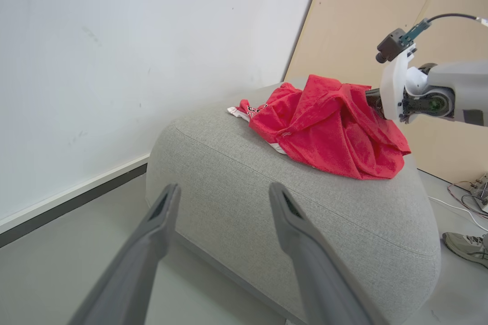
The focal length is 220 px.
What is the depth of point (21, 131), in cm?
41.6
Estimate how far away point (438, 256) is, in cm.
31.4
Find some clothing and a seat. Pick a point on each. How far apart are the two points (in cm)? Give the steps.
Clothing: pixel (327, 131), depth ≈ 35.2 cm
Seat: pixel (336, 212), depth ≈ 33.3 cm
Offset across the image ≈ 12.7 cm
Depth offset = 35.2 − 33.3 = 1.9 cm
Straight-line distance = √(offset across the image² + depth offset²) = √(12.7² + 1.9²) = 12.8 cm
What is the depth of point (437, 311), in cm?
60.9
